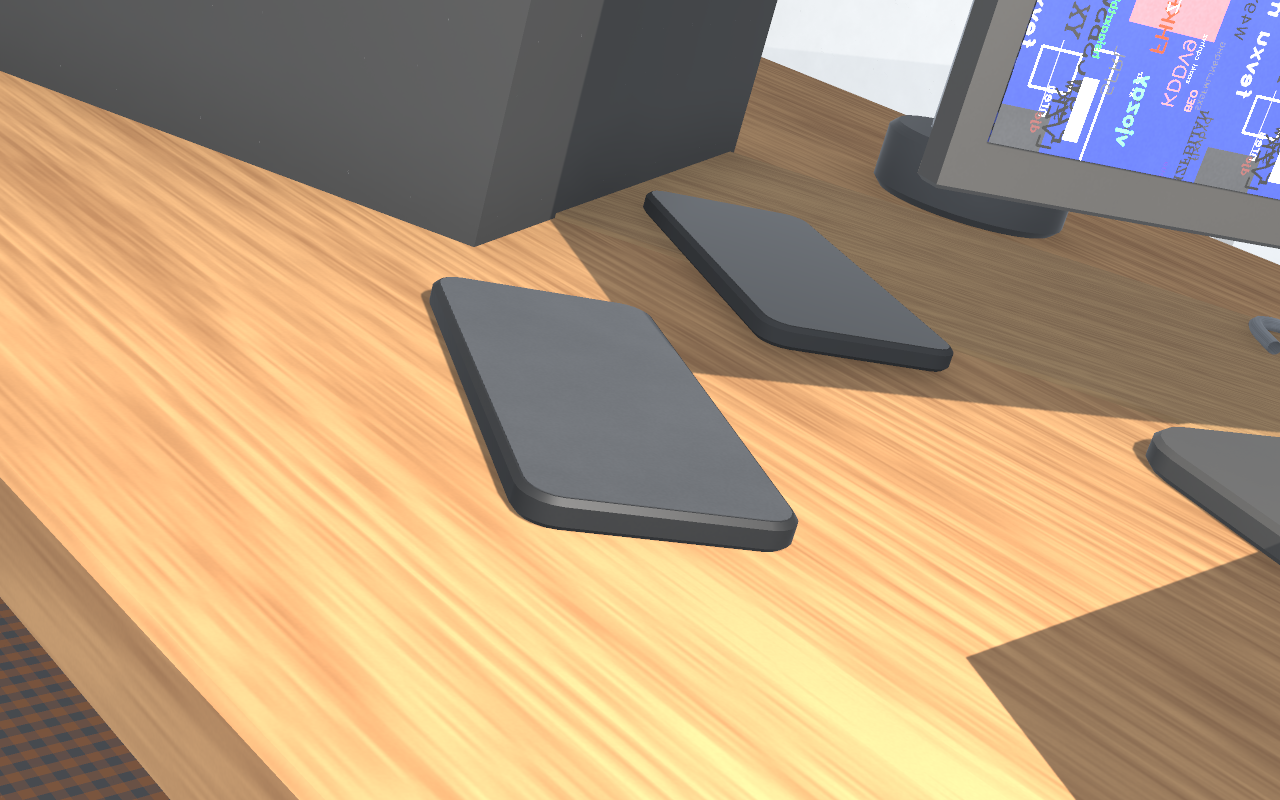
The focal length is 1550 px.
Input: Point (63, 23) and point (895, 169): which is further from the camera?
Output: point (895, 169)
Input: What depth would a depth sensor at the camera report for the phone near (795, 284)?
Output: about 55.3 cm
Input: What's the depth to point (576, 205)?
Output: about 60.9 cm
